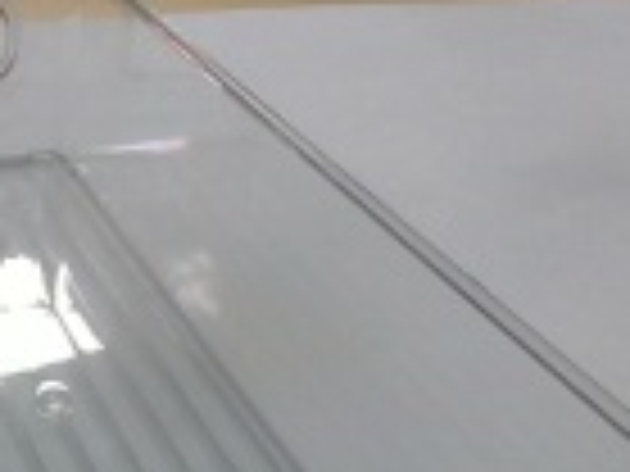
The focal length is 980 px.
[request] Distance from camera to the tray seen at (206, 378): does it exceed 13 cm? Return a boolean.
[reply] True
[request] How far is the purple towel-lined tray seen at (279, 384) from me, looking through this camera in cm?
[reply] Purple towel-lined tray not visible
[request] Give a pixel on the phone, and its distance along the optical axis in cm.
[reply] No phone visible
